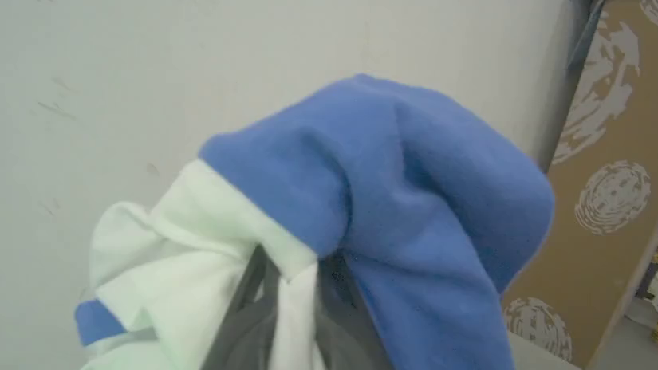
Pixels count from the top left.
Query: Report the depth value at the brown patterned board at pixel [631, 156]. Give it in cm.
Result: 74.9
Query: Tell which is farther away: the spot at [523, 289] or the spot at [603, 159].
Result: spot at [523, 289]
Query: nearer the camera? the spot at [74, 37] or the spot at [608, 298]
Result: spot at [74, 37]
Query: Depth estimate for the spot at [68, 147], please. Give it in cm.
Result: 35.1
